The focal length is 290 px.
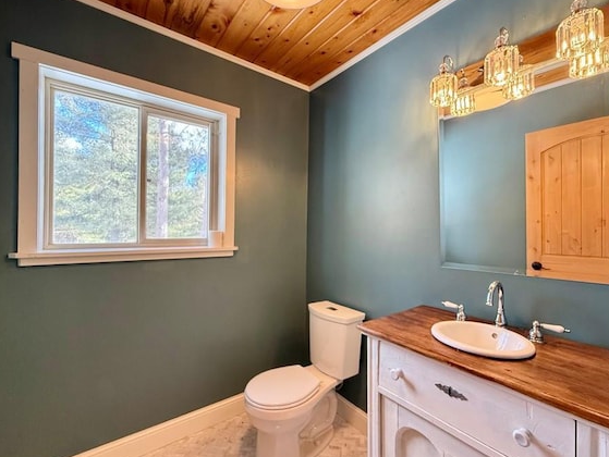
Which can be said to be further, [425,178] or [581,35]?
[425,178]

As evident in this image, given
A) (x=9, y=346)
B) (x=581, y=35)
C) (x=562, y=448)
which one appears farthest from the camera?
(x=9, y=346)

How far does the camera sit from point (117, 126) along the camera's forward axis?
1714mm

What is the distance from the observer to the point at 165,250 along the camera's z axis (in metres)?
1.74

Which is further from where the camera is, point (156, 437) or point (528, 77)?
point (156, 437)

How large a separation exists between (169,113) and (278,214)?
37.5 inches

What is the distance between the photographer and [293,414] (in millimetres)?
1435

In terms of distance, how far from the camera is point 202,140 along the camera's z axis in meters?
1.99

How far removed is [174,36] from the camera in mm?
1763

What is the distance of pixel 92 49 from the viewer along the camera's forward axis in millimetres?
1539

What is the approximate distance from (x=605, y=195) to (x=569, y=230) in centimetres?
16

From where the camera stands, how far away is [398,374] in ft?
3.53

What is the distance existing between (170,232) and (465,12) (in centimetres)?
200

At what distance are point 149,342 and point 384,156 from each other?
5.72ft

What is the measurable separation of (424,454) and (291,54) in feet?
7.27

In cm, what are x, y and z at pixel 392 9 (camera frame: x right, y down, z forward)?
(46, -114, 148)

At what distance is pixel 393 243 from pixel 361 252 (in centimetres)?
26

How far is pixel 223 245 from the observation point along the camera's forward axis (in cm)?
196

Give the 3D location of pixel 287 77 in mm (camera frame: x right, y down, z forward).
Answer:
(-123, -1141, 2200)

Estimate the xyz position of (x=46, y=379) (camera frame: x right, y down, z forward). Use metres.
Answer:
(-1.22, 0.72, 1.45)

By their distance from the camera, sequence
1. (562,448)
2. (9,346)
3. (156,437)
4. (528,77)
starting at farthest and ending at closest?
(156,437) > (9,346) > (528,77) > (562,448)

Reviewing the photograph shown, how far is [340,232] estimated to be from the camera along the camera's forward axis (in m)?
2.02

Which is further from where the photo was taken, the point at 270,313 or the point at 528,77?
the point at 270,313
